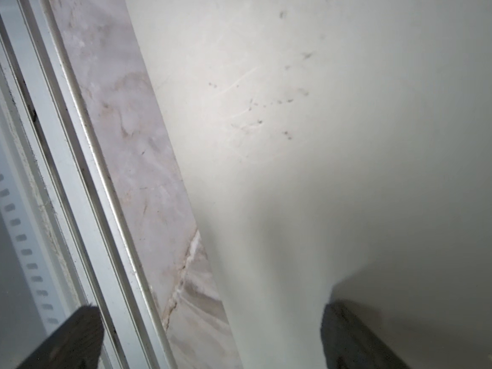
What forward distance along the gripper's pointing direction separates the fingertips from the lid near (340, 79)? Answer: 0.027 m
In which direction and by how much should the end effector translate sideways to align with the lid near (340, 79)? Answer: right 0.038 m
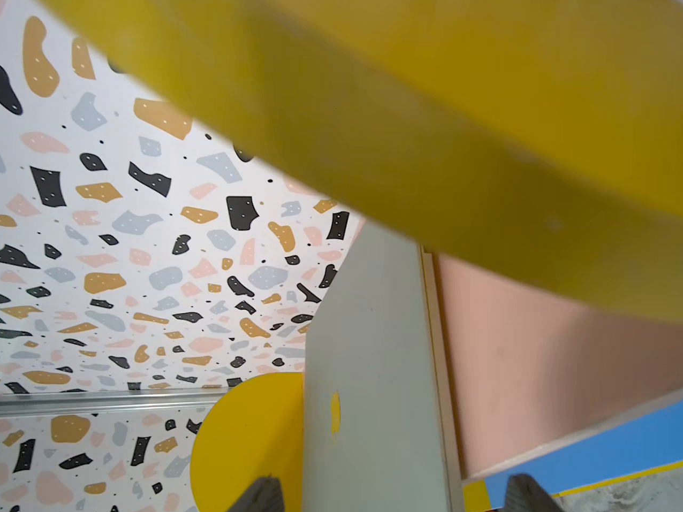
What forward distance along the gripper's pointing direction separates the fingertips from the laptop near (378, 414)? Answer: 0.091 m
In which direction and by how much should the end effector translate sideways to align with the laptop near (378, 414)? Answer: left 0.011 m
